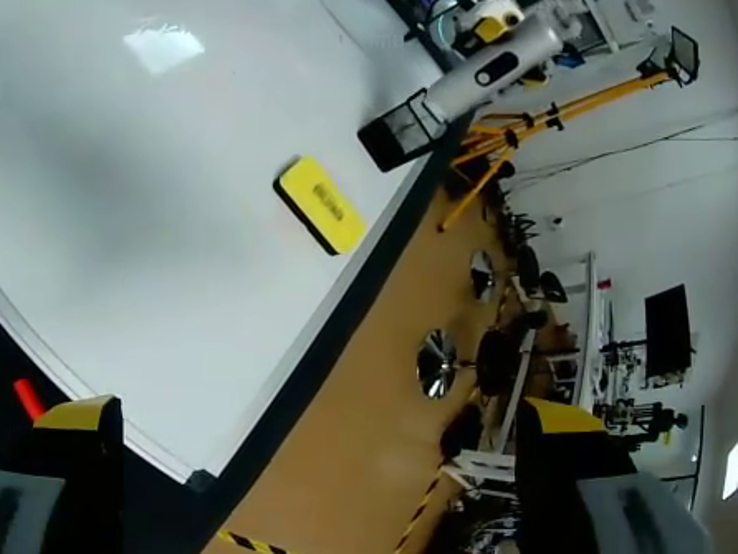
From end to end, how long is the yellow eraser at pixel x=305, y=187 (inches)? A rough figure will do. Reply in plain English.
I'd guess 4 in.
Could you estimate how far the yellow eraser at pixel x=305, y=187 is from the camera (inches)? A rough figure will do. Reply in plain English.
It's about 14 in away.
